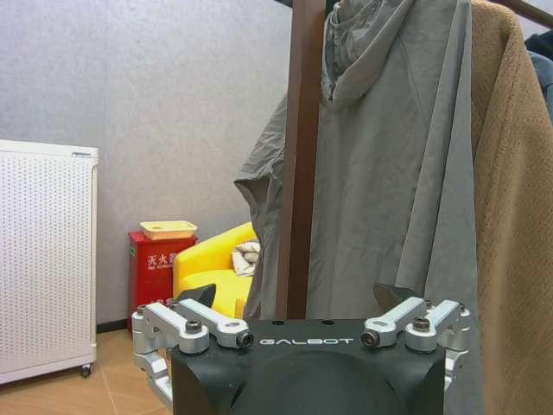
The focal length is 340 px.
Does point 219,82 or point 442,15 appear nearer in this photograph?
point 442,15

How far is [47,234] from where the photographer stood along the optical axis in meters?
1.19

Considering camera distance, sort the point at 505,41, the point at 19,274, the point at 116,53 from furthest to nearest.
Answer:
the point at 116,53 > the point at 19,274 > the point at 505,41

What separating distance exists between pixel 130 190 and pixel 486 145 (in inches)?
63.21

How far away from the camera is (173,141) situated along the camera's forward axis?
1.71 metres

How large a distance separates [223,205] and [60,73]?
0.96 metres

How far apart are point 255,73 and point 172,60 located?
480mm

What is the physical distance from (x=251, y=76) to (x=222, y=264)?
1.07 meters

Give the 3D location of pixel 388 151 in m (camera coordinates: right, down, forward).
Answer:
(0.133, -0.073, 0.409)

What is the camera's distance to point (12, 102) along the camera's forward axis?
1330 millimetres

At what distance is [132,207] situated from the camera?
1658mm

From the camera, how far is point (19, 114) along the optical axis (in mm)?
1346

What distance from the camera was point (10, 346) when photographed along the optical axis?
1.20m

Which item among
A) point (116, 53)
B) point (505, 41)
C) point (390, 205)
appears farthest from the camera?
point (116, 53)

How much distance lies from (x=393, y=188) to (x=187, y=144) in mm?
1520

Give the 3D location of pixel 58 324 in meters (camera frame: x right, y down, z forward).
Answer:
(-0.828, 0.424, 1.268)

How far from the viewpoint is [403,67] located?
0.39 meters

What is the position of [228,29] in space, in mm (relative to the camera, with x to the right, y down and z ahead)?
(-262, -966, 1790)

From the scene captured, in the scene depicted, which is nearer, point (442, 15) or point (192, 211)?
point (442, 15)

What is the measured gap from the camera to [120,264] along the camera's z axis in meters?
1.66

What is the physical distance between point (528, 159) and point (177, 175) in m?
1.64

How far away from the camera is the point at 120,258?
166.1cm

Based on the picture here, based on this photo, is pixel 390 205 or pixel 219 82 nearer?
pixel 390 205
